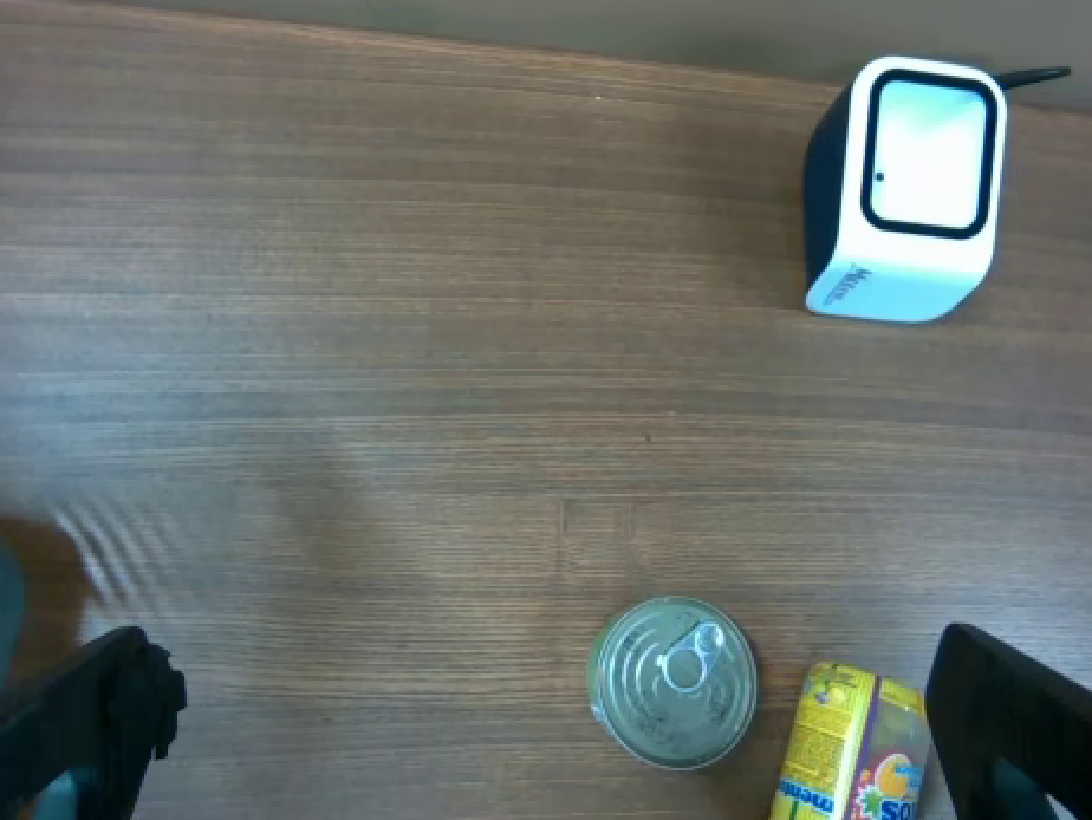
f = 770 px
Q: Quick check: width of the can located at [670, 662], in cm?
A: About 7.7cm.
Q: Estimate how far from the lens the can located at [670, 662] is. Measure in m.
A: Its depth is about 0.352m.
